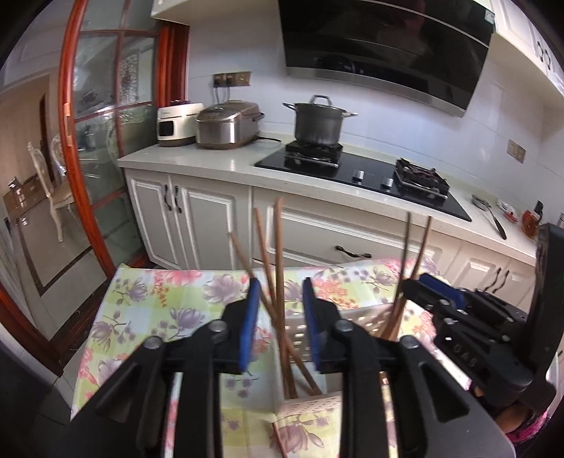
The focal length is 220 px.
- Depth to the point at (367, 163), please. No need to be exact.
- 34 in or so.
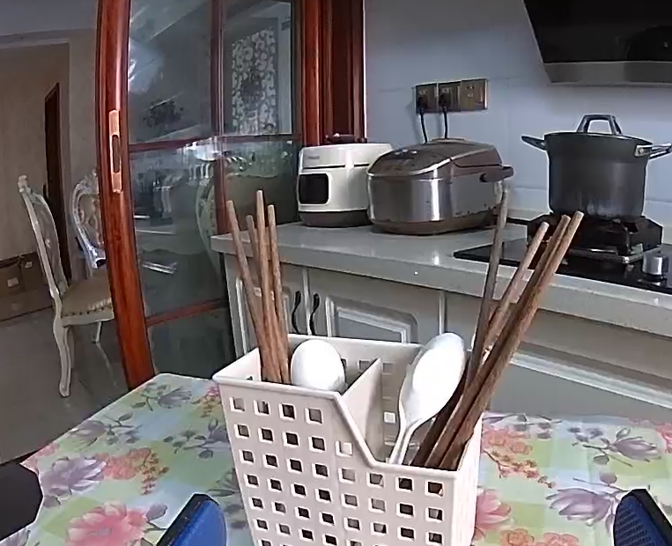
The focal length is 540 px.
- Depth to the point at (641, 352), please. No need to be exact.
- 25 in or so.
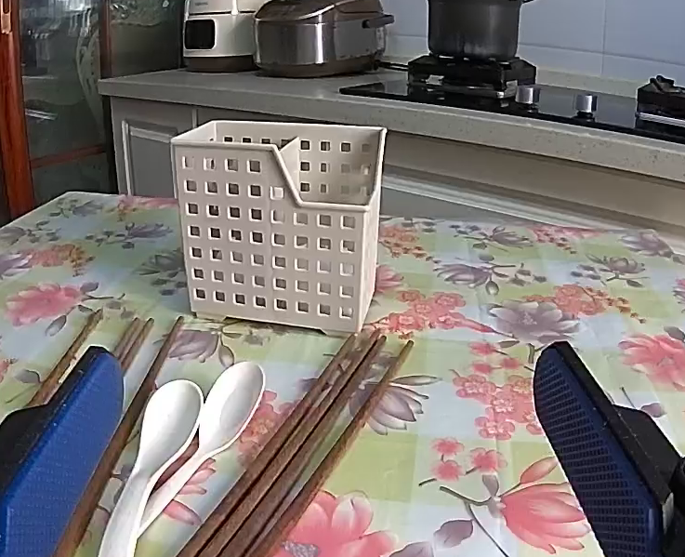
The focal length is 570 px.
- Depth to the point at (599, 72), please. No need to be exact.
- 47 in or so.
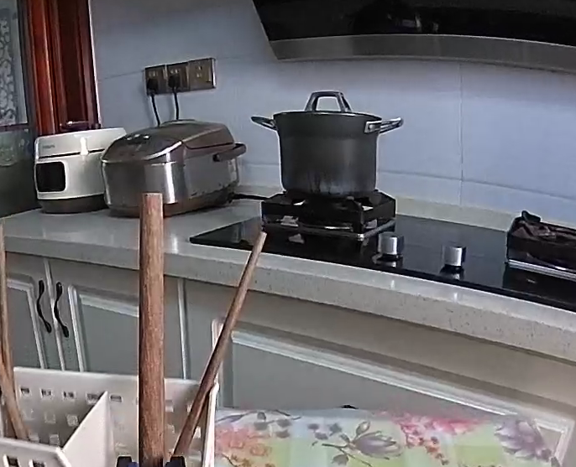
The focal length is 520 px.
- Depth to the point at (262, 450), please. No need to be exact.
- 18 in or so.
